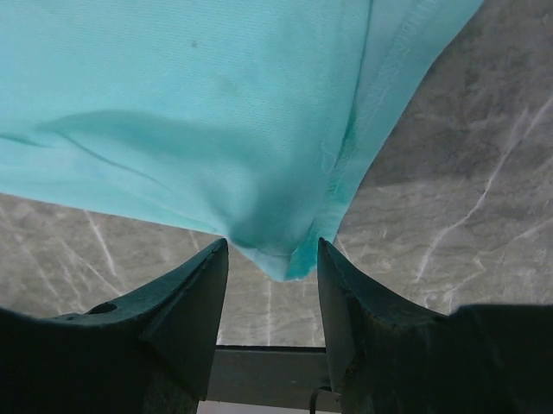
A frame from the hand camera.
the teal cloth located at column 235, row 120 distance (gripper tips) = 2.3 inches
